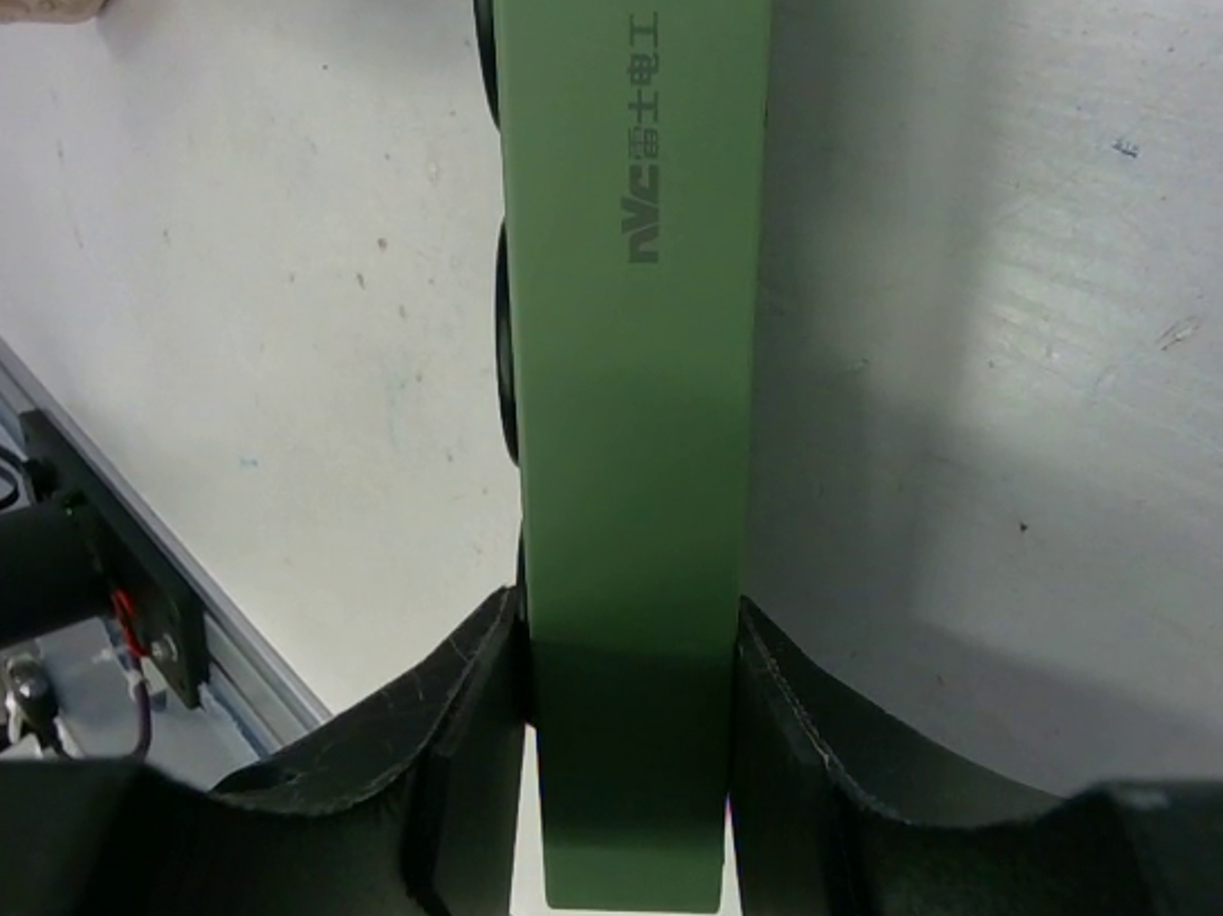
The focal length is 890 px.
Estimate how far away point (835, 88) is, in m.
0.12
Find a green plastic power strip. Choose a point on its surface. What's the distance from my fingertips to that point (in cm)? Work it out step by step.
Where the fingertips would meet: pixel (626, 614), depth ≈ 14.9 cm
Green plastic power strip: pixel (629, 55), depth ≈ 9.7 cm
Ahead = object depth − fingertip depth = 9.7 − 14.9 = -5.2 cm
Right of the fingertips ≈ 0.1 cm
Down from the fingertips ≈ -6.8 cm
Total distance = √(ahead² + right² + down²) = √((-5.2)² + 0.1² + (-6.8)²) = 8.6 cm
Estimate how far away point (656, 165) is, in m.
0.10
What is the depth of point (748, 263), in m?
0.10
